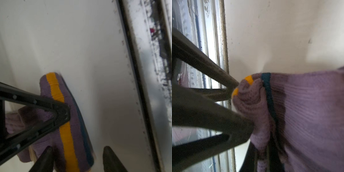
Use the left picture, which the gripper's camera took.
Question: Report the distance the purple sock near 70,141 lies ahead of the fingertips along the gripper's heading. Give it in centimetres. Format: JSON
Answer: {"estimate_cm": 0.6}

